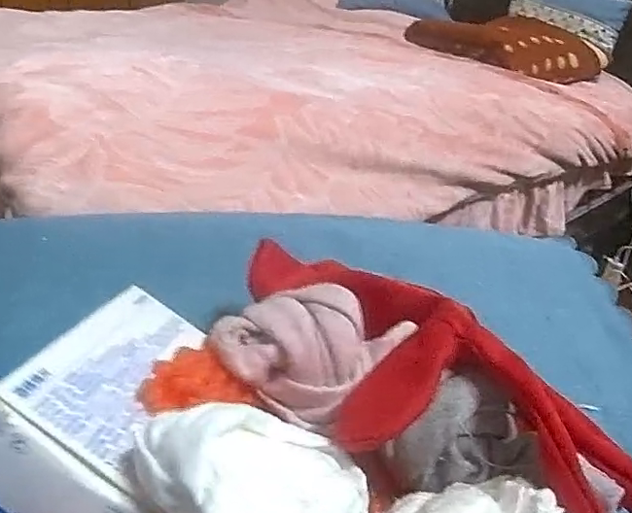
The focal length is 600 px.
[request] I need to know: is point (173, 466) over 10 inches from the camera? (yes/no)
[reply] no
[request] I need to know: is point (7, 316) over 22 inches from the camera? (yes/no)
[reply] no
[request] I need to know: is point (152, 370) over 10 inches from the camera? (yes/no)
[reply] no
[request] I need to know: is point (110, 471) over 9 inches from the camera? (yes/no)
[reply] no
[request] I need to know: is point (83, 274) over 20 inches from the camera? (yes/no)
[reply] no
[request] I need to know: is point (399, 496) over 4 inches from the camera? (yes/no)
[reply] yes
